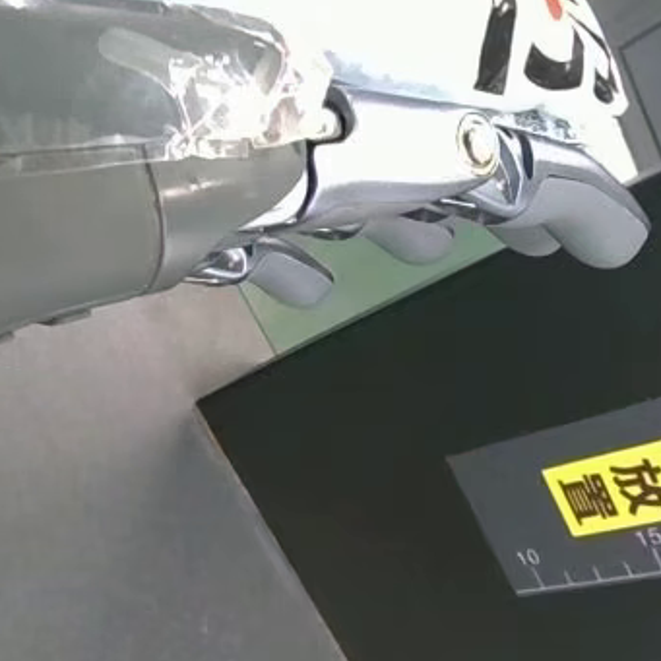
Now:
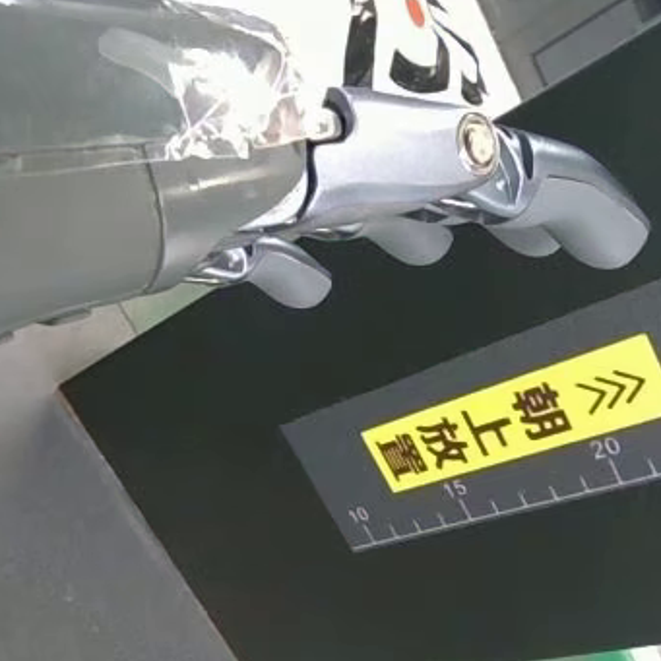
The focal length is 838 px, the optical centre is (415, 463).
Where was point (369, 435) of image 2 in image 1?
[551, 473]
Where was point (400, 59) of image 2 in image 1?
[536, 54]
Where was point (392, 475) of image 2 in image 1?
[574, 518]
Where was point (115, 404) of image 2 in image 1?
[254, 426]
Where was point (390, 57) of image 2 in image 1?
[526, 52]
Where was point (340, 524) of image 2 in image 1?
[504, 566]
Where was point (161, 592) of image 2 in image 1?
[294, 622]
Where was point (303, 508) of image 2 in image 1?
[462, 545]
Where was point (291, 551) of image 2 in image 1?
[443, 589]
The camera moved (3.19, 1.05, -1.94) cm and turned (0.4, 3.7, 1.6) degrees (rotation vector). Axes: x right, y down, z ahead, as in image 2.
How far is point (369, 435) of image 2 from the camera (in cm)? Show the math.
Match in image 1: (551, 473)
Lens distortion: small
Without the rotation = (551, 473) rotated by (-0.4, -3.7, -1.6) degrees = (496, 476)
Disparity in x = 496 - 369 = 127 px
Pixels from centre = 496 - 415 = 81 px
Depth = (focal length · move right - pixels from centre · move ahead) / disparity = (838 · 3.19 - 81 · (-1.94)) / 127 = (2673.22 - (-157.14)) / 127 = 2830.36 / 127 = 22.3 cm
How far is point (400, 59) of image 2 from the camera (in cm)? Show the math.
Match in image 1: (536, 54)
Lens distortion: small
Without the rotation = (536, 54) rotated by (-0.4, -3.7, -1.6) degrees = (470, 62)
Disparity in x = 470 - 400 = 70 px
Pixels from centre = 470 - 415 = 55 px
Depth = (focal length · move right - pixels from centre · move ahead) / disparity = (838 · 3.19 - 55 · (-1.94)) / 70 = (2673.22 - (-106.7)) / 70 = 2779.92 / 70 = 39.7 cm
